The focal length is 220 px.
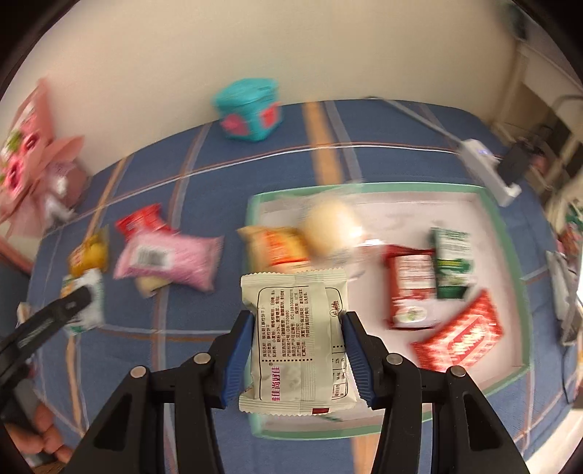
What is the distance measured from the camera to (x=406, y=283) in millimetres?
174

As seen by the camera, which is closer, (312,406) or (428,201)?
(312,406)

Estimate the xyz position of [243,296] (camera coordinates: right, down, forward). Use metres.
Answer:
(-0.029, 0.022, 0.123)

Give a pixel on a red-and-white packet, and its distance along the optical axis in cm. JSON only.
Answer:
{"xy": [410, 288], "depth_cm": 17.2}

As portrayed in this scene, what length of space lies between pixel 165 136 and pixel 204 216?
0.924 ft

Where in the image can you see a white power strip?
(488, 168)

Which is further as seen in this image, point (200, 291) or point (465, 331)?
point (200, 291)

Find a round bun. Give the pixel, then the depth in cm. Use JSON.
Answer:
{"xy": [333, 226], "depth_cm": 18.5}

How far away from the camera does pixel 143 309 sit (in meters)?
0.221

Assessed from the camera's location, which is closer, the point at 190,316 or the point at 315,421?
the point at 315,421

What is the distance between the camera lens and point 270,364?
104 mm

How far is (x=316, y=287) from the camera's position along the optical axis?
0.406ft

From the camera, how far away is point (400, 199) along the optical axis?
0.234 meters

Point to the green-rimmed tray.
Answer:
(507, 248)

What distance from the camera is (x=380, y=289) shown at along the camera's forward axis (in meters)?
0.200

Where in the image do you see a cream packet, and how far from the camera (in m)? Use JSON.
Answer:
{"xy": [297, 339], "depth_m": 0.108}

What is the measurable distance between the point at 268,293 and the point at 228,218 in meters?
0.160

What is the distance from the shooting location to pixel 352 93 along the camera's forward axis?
333 mm

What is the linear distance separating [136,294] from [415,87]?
59.2 cm

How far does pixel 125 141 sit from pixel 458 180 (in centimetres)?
63.8

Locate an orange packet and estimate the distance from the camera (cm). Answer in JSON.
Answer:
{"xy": [277, 246], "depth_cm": 18.5}

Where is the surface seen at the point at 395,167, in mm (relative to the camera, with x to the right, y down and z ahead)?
(132, -118, 256)

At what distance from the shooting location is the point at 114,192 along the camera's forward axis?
1.057 ft
